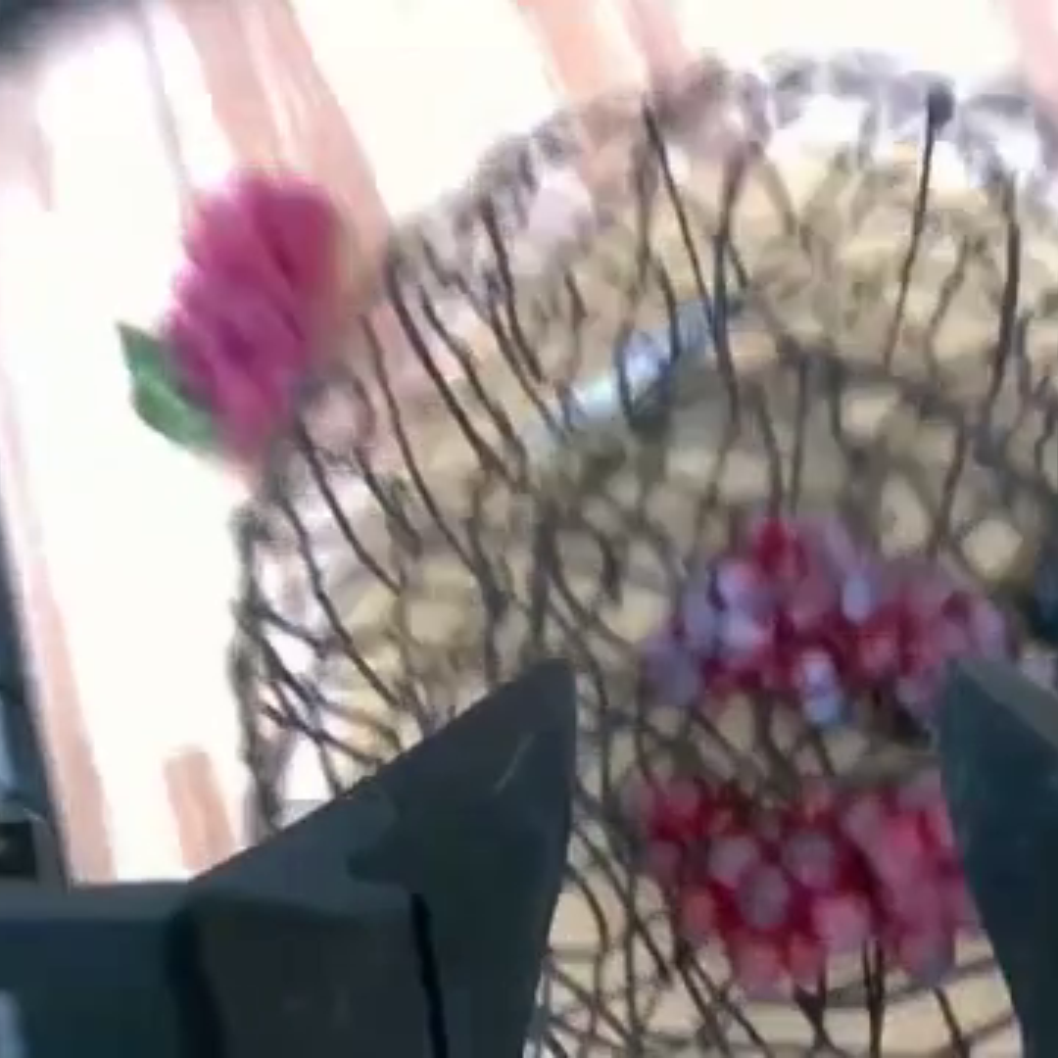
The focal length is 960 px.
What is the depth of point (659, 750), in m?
0.350
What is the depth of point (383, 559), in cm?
33.9
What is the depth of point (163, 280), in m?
0.456
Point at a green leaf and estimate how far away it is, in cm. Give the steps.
Pixel: (166, 407)
Edge pixels: (121, 331), (194, 448)
Size in pixels = √((194 - 121)² + (448 - 331)²) = 138 px
True size ≈ 6.4 cm
Depth = focal length · true size / size in pixels = 960 · 6.4 / 138 = 44.5 cm
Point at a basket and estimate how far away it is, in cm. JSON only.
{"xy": [889, 312], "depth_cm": 34.4}
